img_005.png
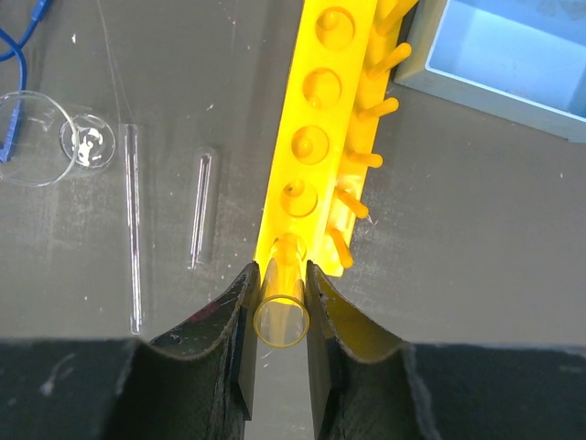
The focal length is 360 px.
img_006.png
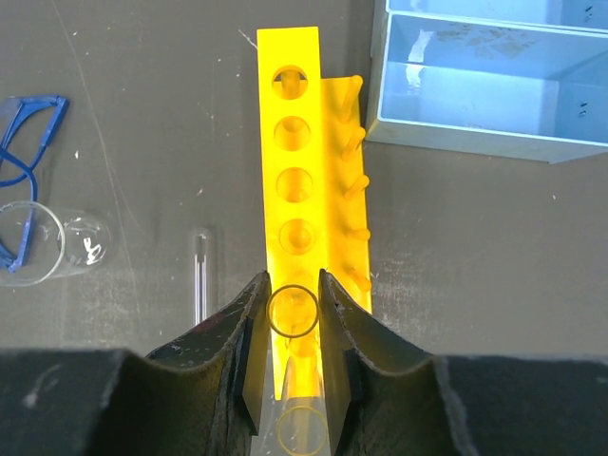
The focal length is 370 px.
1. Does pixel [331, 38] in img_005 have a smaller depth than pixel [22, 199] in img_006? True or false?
true
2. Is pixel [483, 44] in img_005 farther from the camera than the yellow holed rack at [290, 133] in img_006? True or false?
true
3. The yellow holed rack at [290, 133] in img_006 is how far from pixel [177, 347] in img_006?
roughly 179 mm
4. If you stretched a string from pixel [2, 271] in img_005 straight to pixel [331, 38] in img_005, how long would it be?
roughly 325 mm
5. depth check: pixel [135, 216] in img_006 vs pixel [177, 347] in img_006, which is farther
pixel [135, 216] in img_006
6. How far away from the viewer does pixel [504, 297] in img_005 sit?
roughly 330 mm
